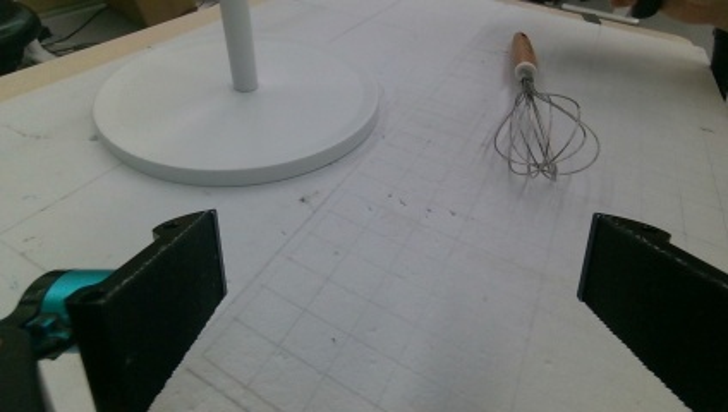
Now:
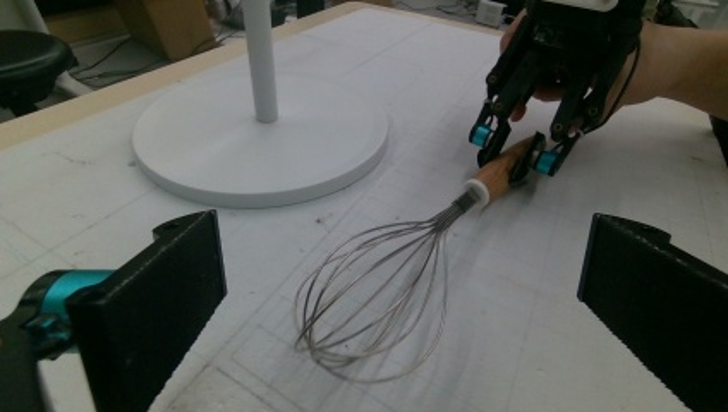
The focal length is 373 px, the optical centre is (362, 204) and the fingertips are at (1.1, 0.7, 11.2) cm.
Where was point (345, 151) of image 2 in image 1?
[332, 123]
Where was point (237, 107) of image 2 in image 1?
[212, 75]
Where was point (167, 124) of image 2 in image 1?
[133, 93]
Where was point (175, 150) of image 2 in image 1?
[142, 122]
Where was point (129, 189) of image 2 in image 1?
[90, 166]
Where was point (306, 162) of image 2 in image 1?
[288, 134]
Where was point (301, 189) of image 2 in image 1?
[282, 165]
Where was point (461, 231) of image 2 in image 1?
[459, 210]
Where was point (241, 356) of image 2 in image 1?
[214, 353]
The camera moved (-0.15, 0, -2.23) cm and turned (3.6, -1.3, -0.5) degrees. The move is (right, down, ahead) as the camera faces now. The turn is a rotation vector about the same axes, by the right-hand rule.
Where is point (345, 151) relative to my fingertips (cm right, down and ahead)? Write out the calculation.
Match in image 1: (332, 123)
Lens distortion: small
Without the rotation = (332, 123) rotated by (-3.6, 1.3, 0.5) degrees = (341, 147)
Disparity in x = 341 - 345 = -4 px, too small to triangulate
Depth ≈ 28.7 cm
Right of the camera = (x - centre x) × depth / focal length = (345 - 362) × 28.7 / 373 = -1.3 cm
Down from the camera = (y - centre y) × depth / focal length = (151 - 204) × 28.7 / 373 = -4.1 cm
Offset = (right, down, depth) - fingertips = (-1.3, -4.1, 28.7) - (1.1, 0.7, 11.2) = (-2.4, -4.8, 17.5) cm
Would the fingertips close on that exact spot? no
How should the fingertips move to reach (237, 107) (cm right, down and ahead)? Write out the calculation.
Match in image 1: (212, 75)
Lens distortion: small
Without the rotation = (212, 75) rotated by (-3.6, 1.3, 0.5) degrees = (226, 100)
Disparity in x = 226 - 237 = -11 px
Pixels from centre = 226 - 362 = -136 px
Depth = (focal length × move right - pixels from centre × move ahead) / disparity = (373 × (-0.15) - (-136) × (-2.23)) / (-11) = (-55.95 - 303.28) / (-11) = -359.23 / (-11) = 32.7 cm
Right of the camera = (x - centre x) × depth / focal length = (237 - 362) × 32.7 / 373 = -11.0 cm
Down from the camera = (y - centre y) × depth / focal length = (107 - 204) × 32.7 / 373 = -8.5 cm
Offset = (right, down, depth) - fingertips = (-11.0, -8.5, 32.7) - (1.1, 0.7, 11.2) = (-12.1, -9.2, 21.5) cm
Would the fingertips close on that exact spot? no
